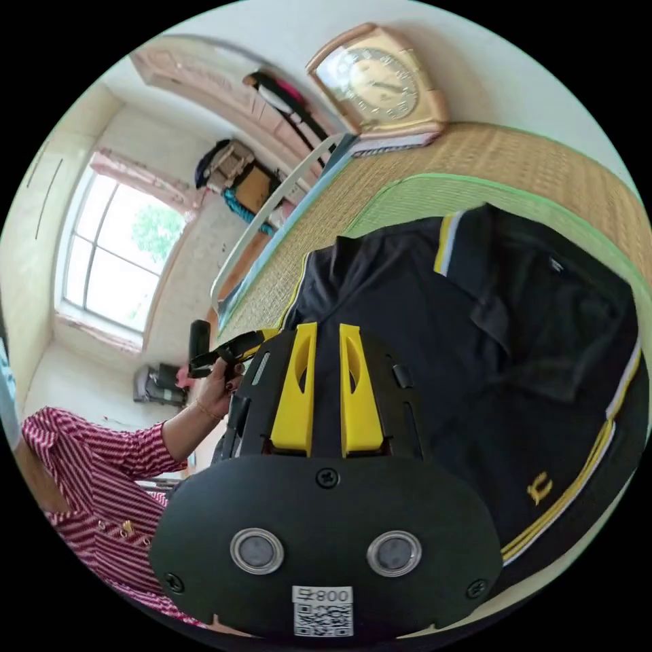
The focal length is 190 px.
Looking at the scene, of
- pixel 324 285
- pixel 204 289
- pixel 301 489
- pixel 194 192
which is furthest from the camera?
pixel 204 289

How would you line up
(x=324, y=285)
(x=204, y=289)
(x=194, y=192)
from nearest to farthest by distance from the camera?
(x=324, y=285) < (x=194, y=192) < (x=204, y=289)

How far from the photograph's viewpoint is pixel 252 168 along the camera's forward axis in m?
1.750

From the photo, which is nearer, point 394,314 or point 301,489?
point 301,489

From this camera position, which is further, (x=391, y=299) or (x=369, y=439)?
(x=391, y=299)

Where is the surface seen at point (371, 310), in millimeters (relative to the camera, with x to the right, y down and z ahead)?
(80, -41, 351)

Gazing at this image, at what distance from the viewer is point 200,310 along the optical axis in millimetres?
3461

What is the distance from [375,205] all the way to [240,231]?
328.9 cm

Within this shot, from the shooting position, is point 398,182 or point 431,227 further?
point 398,182

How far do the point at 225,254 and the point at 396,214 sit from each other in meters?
3.562

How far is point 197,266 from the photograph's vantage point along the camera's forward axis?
2.916 metres

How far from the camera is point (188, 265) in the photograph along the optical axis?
2.811m

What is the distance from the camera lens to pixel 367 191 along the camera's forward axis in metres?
0.531

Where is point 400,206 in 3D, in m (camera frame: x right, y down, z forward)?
(0.191, -0.334, 0.425)

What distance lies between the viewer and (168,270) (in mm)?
2620

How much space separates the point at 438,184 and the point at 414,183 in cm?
7.8

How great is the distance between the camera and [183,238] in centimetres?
246.3

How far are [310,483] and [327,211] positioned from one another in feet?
2.589

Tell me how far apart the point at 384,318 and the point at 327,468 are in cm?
30.6

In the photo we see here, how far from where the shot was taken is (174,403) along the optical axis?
3370mm

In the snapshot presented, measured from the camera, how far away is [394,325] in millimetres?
311

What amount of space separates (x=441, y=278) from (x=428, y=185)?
33.0cm

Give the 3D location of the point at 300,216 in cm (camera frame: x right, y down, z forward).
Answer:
(-13.3, -53.5, 78.5)
